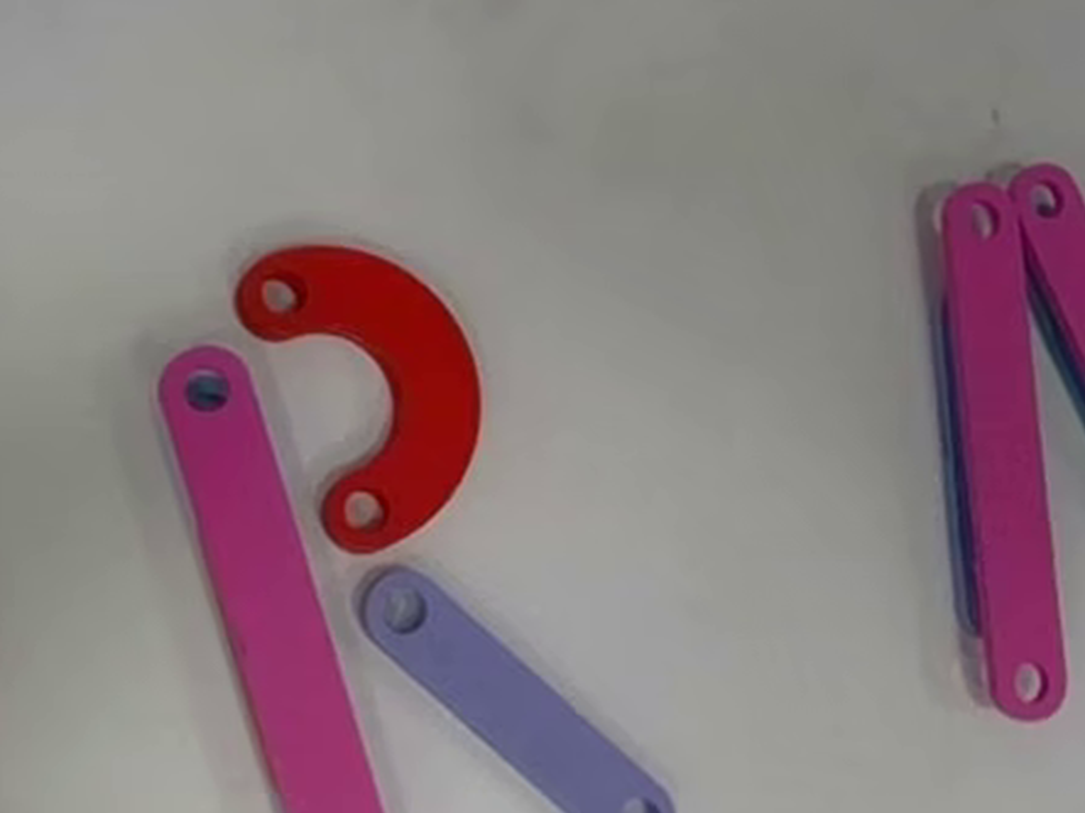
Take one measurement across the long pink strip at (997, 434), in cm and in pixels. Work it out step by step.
Real span ≈ 13.0 cm
Edge pixels: (974, 184), (1025, 718)
Span in the image = √((1025 − 974)² + (718 − 184)²) = 536 px
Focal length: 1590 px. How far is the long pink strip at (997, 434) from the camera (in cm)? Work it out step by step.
Depth = focal length × real span ÷ span in the image = 1590 × 13.0 ÷ 536 = 38.6 cm
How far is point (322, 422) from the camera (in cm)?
35.0
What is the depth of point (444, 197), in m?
0.36
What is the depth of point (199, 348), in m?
0.34
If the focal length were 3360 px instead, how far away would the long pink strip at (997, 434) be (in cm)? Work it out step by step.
Depth = focal length × real span ÷ span in the image = 3360 × 13.0 ÷ 536 = 81.5 cm
